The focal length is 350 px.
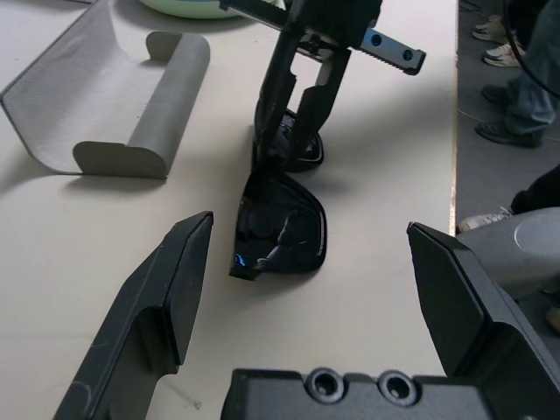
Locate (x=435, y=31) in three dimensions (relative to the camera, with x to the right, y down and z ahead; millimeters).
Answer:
(173, -202, 381)

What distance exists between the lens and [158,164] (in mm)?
224

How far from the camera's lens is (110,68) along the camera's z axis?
307 mm

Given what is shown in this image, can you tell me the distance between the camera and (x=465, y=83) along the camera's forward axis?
1.65 m

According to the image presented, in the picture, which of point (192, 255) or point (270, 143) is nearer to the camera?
point (192, 255)

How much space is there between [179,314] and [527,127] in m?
1.58

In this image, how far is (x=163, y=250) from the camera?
3.77 inches

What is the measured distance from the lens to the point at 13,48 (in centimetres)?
32.8

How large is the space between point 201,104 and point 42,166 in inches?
4.92

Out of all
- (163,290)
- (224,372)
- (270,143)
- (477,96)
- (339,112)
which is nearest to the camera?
(163,290)

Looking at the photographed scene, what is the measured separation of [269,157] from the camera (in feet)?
0.73

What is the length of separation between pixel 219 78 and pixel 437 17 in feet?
0.93

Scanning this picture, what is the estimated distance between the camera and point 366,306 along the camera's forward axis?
0.593 feet

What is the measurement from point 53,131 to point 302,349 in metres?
0.23

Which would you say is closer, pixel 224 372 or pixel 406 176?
pixel 224 372

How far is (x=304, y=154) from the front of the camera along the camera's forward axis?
0.24 metres

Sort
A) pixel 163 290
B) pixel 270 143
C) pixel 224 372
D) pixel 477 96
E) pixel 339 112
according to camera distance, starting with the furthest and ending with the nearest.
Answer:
pixel 477 96 → pixel 339 112 → pixel 270 143 → pixel 224 372 → pixel 163 290

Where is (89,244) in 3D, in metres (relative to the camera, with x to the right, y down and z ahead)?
(-0.110, 0.018, 0.198)

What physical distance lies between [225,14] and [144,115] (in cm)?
20.5

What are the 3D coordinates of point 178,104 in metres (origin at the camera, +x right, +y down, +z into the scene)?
(-0.075, -0.080, 0.254)

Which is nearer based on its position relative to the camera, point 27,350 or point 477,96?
point 27,350

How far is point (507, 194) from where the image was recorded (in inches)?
47.27

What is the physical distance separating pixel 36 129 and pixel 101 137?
1.59 inches
